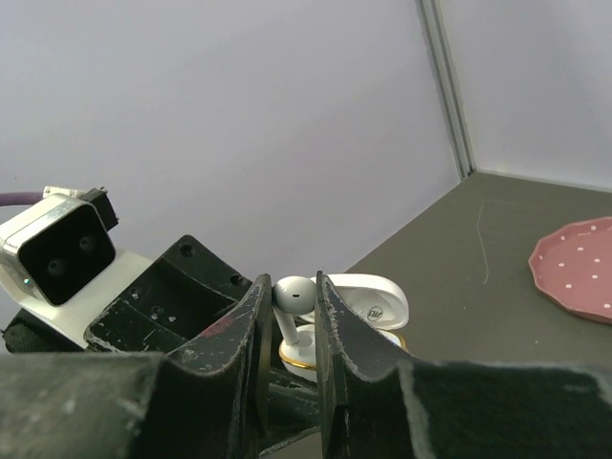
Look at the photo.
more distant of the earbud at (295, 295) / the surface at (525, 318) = The surface at (525, 318)
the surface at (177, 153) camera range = 23.0 in
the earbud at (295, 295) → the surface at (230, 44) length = 21.8 in
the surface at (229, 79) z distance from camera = 23.3 in
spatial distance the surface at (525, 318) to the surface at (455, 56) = 21.0 in
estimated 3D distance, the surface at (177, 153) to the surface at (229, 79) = 5.6 in
